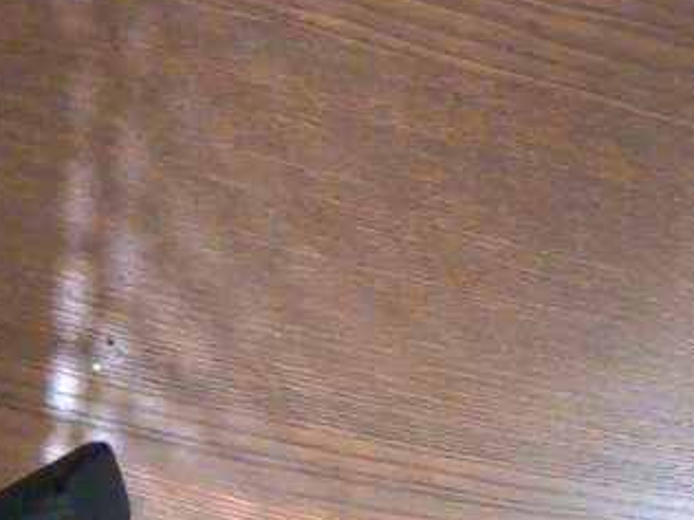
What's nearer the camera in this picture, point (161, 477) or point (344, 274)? Point (344, 274)
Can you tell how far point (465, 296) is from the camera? 24.8 centimetres
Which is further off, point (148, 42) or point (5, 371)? Point (5, 371)
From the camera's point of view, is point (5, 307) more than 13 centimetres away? Yes
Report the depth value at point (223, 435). 28.6 centimetres
